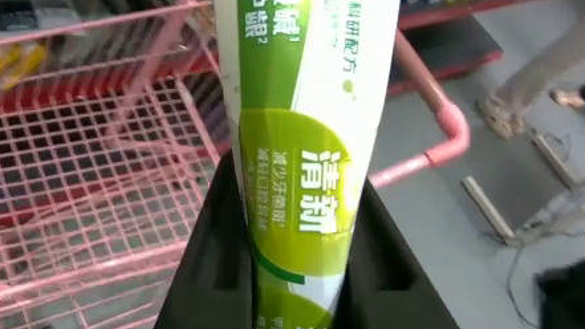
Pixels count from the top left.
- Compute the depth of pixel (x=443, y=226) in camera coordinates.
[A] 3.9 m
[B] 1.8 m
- [B] 1.8 m
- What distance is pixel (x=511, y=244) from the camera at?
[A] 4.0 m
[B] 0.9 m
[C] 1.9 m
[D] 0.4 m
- [C] 1.9 m
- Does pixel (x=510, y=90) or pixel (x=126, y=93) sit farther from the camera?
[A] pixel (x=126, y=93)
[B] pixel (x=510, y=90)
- [B] pixel (x=510, y=90)
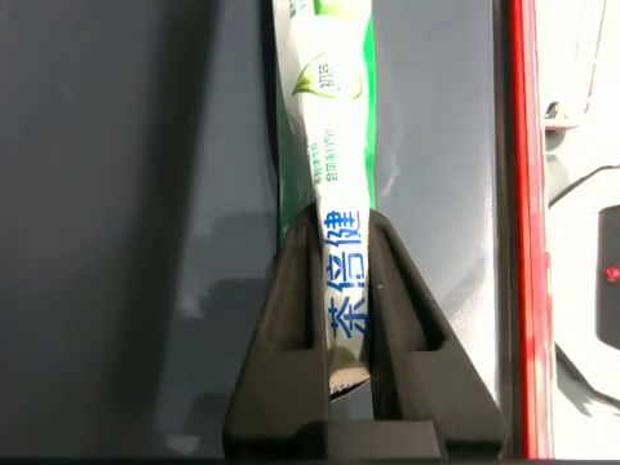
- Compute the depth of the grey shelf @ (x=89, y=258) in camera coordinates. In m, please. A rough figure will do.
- 0.2 m.
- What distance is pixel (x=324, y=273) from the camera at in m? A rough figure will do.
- 0.1 m.
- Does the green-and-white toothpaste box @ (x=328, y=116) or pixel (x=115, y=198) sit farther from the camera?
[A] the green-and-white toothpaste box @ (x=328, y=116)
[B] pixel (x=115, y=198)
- [B] pixel (x=115, y=198)
